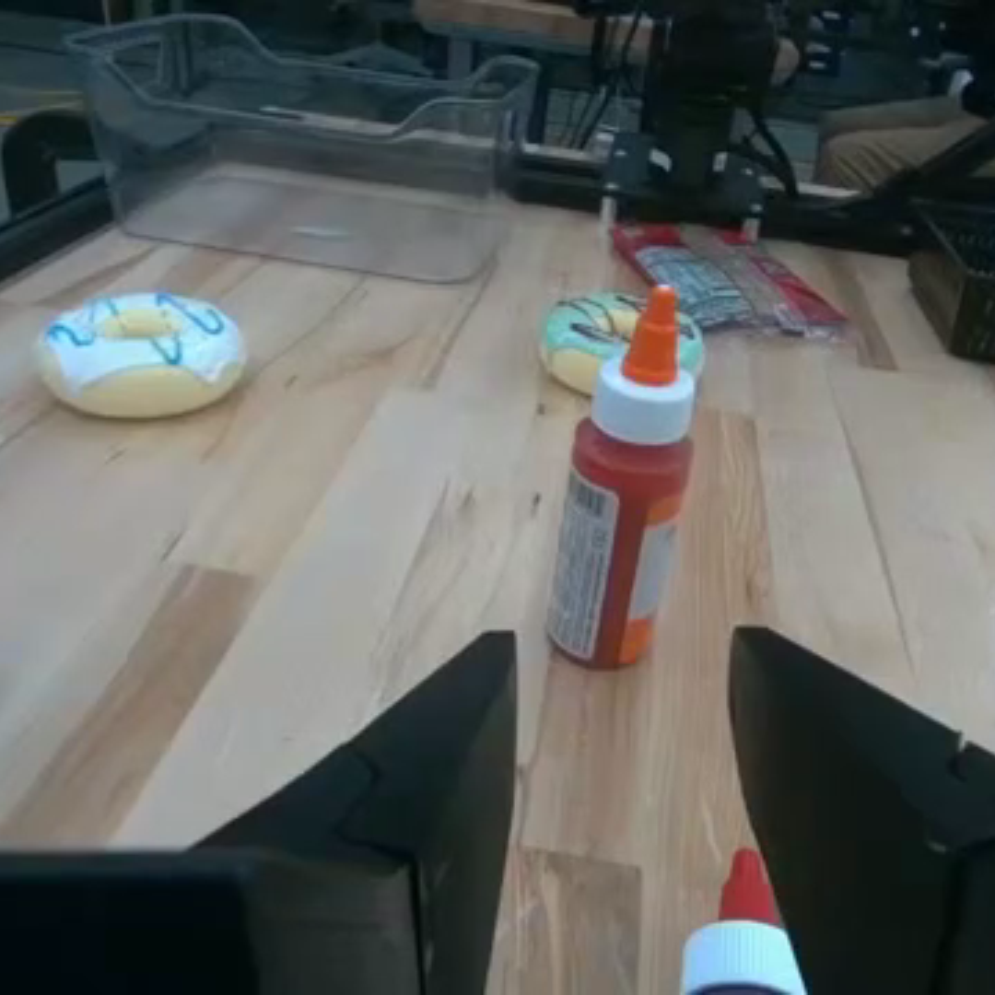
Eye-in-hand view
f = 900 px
The upright orange bottle has a depth from the camera of 25.1 cm.
Width-wise, the upright orange bottle comes in at 3.3 cm.
